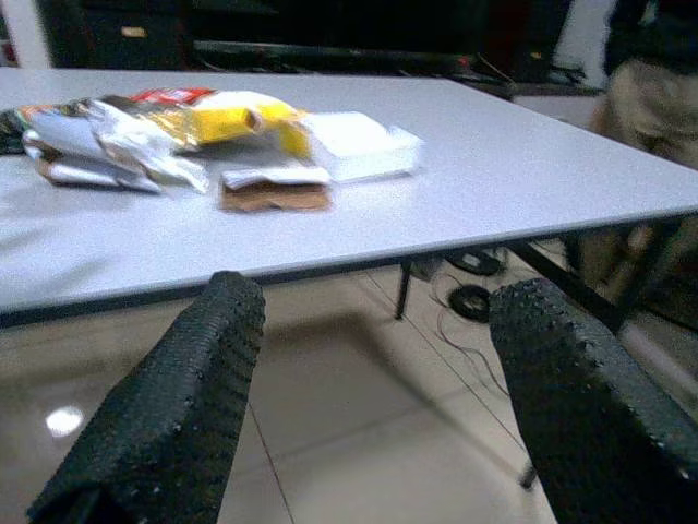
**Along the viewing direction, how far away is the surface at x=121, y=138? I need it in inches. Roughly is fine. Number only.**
14

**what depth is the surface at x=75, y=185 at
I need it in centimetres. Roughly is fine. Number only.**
39

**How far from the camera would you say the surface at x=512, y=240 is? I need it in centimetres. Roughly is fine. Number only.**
38

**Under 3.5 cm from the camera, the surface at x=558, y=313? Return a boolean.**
False

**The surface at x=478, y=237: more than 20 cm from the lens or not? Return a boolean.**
True

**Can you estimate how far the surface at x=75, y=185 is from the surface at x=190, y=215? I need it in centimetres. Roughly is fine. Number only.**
12

